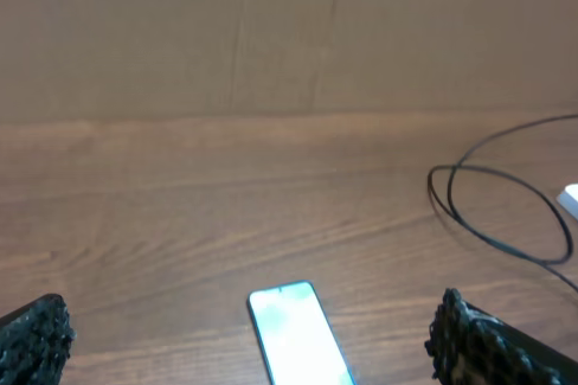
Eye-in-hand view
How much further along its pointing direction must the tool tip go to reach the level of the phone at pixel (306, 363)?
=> 18.2 cm more.
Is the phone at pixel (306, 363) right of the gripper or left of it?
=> Confirmed: right.
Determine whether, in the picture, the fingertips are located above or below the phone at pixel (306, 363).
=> The fingertips appear above the phone at pixel (306, 363) in the picture.
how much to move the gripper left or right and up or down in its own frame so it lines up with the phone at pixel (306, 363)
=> It's 4.6 cm right and 24.6 cm down in the gripper's frame.
